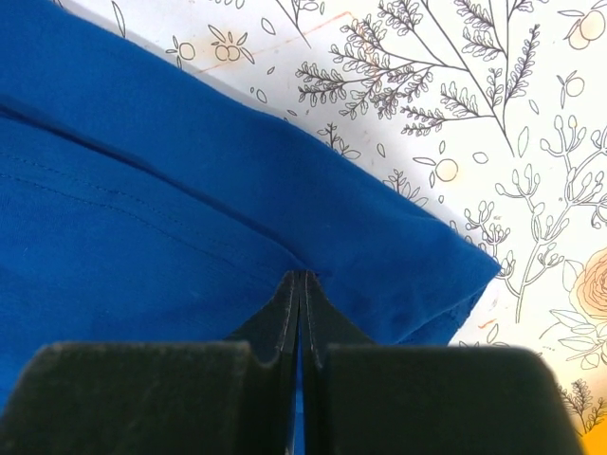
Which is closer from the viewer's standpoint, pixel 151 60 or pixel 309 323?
pixel 309 323

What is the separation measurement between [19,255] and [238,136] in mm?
95

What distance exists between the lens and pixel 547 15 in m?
0.13

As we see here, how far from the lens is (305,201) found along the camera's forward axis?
144 millimetres

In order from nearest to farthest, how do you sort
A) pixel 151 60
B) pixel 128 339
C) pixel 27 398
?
pixel 27 398, pixel 151 60, pixel 128 339

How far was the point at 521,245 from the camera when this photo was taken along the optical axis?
0.519 feet

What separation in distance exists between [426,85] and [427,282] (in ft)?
0.24

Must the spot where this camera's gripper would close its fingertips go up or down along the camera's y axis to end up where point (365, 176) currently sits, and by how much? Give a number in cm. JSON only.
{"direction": "up", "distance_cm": 4.1}

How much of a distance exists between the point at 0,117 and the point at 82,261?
0.189 ft

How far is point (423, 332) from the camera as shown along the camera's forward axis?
0.510 ft

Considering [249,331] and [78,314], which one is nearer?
[249,331]

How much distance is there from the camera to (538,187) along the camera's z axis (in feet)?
0.49

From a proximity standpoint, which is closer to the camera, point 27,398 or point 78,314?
point 27,398

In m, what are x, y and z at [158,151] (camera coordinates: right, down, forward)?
(-0.054, -0.030, 0.138)

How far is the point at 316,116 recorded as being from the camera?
0.463ft

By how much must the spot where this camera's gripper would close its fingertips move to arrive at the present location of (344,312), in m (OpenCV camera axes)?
(0.018, 0.015, 0.006)

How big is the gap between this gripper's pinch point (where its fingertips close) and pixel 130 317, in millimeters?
71

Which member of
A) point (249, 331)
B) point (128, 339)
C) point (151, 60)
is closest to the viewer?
point (249, 331)

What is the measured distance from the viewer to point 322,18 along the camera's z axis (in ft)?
0.43

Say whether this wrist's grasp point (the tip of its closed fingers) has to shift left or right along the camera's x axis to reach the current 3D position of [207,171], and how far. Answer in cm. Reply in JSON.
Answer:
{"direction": "left", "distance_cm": 3.5}

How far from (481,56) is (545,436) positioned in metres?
0.14

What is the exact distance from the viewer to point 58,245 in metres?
0.14

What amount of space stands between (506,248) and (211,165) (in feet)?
0.42

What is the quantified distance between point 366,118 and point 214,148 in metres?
0.06

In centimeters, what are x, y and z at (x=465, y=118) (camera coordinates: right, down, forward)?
(6.2, -4.4, 14.2)

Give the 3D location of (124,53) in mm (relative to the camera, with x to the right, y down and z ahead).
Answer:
(-63, -63, 130)

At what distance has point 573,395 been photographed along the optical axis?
0.18 m
